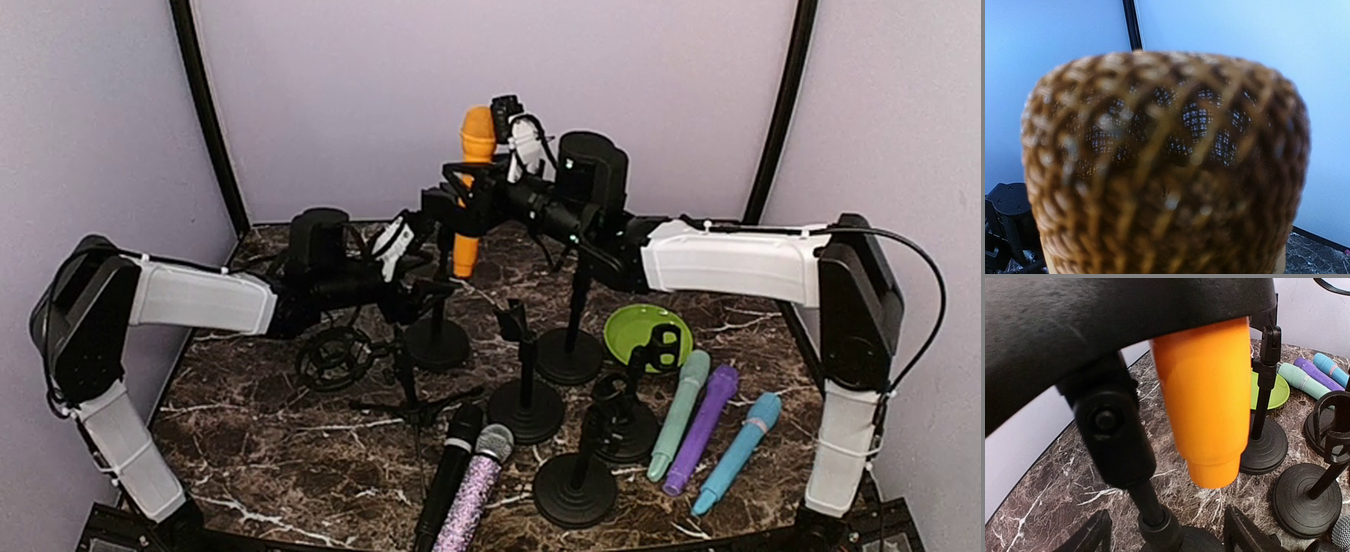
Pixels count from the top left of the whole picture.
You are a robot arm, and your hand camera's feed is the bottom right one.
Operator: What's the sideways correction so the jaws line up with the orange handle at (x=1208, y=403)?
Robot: right by 0.4 inches
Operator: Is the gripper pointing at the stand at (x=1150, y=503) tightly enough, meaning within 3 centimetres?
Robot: yes
